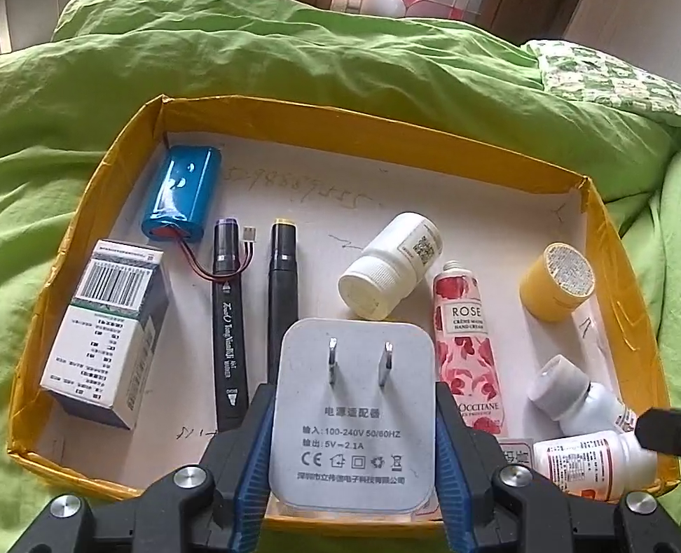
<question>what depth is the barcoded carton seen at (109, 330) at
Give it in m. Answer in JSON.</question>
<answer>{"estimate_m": 0.153}</answer>
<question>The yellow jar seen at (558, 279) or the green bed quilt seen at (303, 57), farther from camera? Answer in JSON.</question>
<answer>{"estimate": "green bed quilt"}</answer>
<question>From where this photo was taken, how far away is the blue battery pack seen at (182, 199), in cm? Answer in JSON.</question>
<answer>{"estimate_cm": 22.1}</answer>
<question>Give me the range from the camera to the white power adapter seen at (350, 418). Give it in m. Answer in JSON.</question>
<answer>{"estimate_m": 0.098}</answer>
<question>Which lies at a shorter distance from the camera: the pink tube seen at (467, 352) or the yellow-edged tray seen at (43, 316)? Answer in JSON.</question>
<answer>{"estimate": "yellow-edged tray"}</answer>
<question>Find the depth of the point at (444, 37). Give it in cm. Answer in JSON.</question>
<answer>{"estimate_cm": 39.9}</answer>
